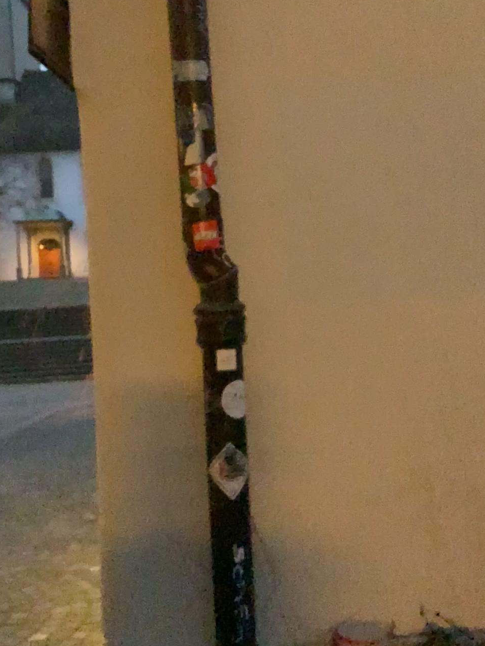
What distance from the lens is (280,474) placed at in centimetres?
209

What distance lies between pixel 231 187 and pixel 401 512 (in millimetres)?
934

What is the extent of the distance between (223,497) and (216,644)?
0.37 meters

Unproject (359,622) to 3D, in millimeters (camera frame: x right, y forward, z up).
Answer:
(296, 2112, -753)

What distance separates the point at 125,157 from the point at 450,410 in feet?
3.45

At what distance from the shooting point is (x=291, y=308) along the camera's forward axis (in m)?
2.07

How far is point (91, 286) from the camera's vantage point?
2.08 m

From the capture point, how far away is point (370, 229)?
6.78 ft

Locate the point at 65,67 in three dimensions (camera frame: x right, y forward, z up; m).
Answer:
(-0.45, 2.02, 0.65)

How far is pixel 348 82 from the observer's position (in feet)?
6.69

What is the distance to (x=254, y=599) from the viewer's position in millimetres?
2085

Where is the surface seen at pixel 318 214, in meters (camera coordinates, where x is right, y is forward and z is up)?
(0.19, 2.06, 0.28)

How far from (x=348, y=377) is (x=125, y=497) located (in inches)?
25.1

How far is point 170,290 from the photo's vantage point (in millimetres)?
2024

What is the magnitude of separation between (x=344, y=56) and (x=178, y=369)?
91 centimetres

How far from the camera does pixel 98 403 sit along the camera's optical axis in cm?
208

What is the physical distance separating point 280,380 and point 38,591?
3102mm

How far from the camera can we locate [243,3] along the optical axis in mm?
2016
